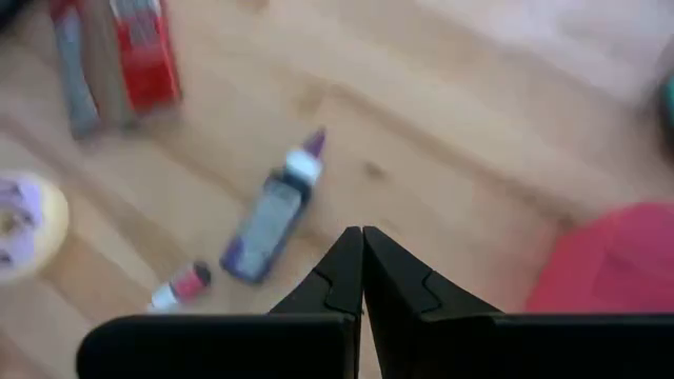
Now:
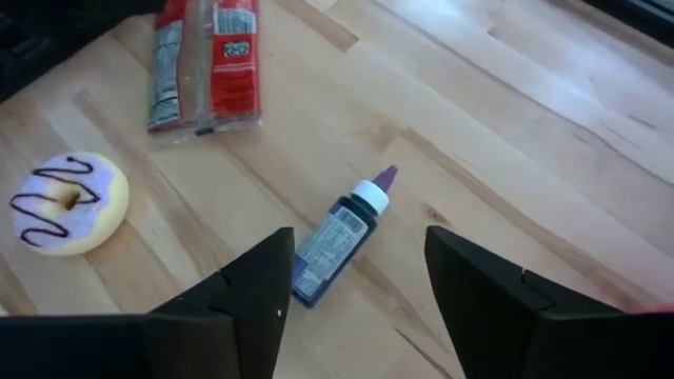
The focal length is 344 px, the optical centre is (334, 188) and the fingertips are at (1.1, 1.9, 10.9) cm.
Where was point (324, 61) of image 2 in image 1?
[241, 28]
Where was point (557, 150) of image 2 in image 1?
[499, 82]
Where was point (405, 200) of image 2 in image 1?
[343, 160]
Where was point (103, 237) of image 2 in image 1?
[51, 254]
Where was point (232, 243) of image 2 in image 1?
[179, 235]
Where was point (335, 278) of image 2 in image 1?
[281, 253]
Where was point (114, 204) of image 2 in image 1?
[52, 220]
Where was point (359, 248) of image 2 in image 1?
[301, 219]
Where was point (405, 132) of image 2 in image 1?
[334, 92]
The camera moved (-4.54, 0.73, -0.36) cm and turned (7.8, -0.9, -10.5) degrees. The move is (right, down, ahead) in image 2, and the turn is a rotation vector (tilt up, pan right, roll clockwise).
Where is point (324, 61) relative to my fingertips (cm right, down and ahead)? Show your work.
Same point in image 1: (241, 28)
Lens distortion: small
With the camera's turn undone = (241, 28) rotated by (-7.8, 0.9, 10.5) degrees = (276, 69)
Disparity in x = 276 - 324 = -48 px
Pixels from centre = 276 - 334 = -58 px
Depth = (focal length * move right - pixels from centre * move ahead) / disparity = (344 * (-4.54) - (-58) * (-0.36)) / (-48) = (-1561.76 - 20.88) / (-48) = -1582.64 / (-48) = 33.0 cm
Right of the camera = (x - centre x) * depth / focal length = (324 - 334) * 33.0 / 344 = -1.0 cm
Down from the camera = (y - centre y) * depth / focal length = (61 - 188) * 33.0 / 344 = -12.2 cm
Offset = (right, down, depth) - fingertips = (-1.0, -12.2, 33.0) - (1.1, 1.9, 10.9) = (-2.1, -14.1, 22.1) cm
Would closing now pinch that exact spot? no
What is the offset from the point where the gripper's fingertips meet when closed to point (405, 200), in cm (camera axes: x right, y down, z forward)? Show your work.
Same point in image 1: (343, 160)
Lens distortion: small
With the camera's turn undone = (343, 160) rotated by (-7.8, 0.9, 10.5) degrees = (349, 209)
Disparity in x = 349 - 405 = -56 px
Pixels from centre = 349 - 334 = 15 px
Depth = (focal length * move right - pixels from centre * move ahead) / disparity = (344 * (-4.54) - 15 * (-0.36)) / (-56) = (-1561.76 - (-5.4)) / (-56) = -1556.36 / (-56) = 27.8 cm
Right of the camera = (x - centre x) * depth / focal length = (405 - 334) * 27.8 / 344 = 5.7 cm
Down from the camera = (y - centre y) * depth / focal length = (200 - 188) * 27.8 / 344 = 1.0 cm
Offset = (right, down, depth) - fingertips = (5.7, 1.0, 27.8) - (1.1, 1.9, 10.9) = (4.6, -0.9, 16.9) cm
Would closing now pinch that exact spot? no
